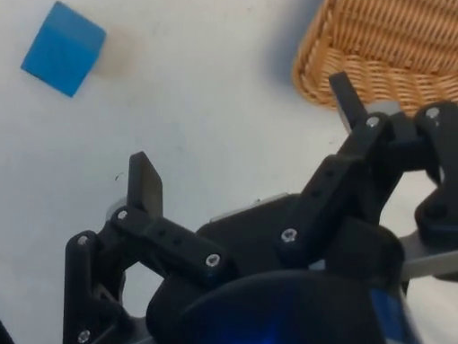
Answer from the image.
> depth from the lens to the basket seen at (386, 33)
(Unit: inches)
17.9in
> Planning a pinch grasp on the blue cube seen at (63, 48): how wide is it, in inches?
1.9in
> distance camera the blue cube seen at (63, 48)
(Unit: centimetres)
44.7cm
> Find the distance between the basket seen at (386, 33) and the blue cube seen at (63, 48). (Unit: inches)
10.5in
